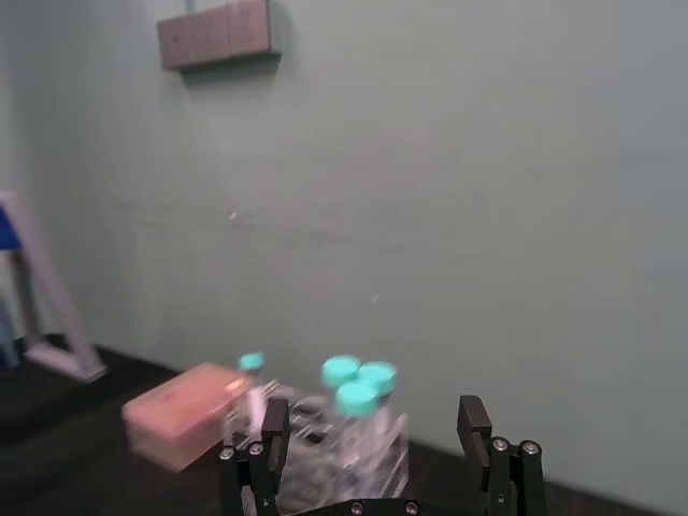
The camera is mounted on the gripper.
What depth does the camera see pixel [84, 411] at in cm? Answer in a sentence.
The estimated depth of pixel [84, 411] from the camera is 53.7 centimetres.
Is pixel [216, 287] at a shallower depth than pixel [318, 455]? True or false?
false
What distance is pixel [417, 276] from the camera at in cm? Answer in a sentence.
Seen from the camera, pixel [417, 276] lies at a depth of 73.4 centimetres.
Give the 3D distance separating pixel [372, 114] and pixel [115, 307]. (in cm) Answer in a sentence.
The straight-line distance between pixel [372, 114] and pixel [115, 307] is 90.0 centimetres.
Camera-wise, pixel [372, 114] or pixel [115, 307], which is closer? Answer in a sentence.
In this photo, of pixel [372, 114] and pixel [115, 307], the one closer to the camera is pixel [372, 114].
